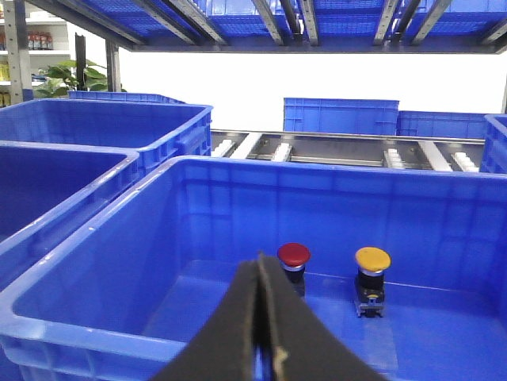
Please give distance of the red button near (295, 254) from the box near (116, 299). Answer in inches. No need to be exact. Number only.
8
Test: the yellow button near (374, 259) width greater than 1 inch? Write 1 for yes and 0 for no.
1
Find the distance between the red button near (295, 254) and the camera. Answer in inches. No need to be exact. Number only.
18
Can you tell whether the red button near (295, 254) is broader than 1 inch? Write 1 for yes and 0 for no.
1
Report the depth value at the box near (116, 299). Answer in inches. No need to be exact. Number only.
15
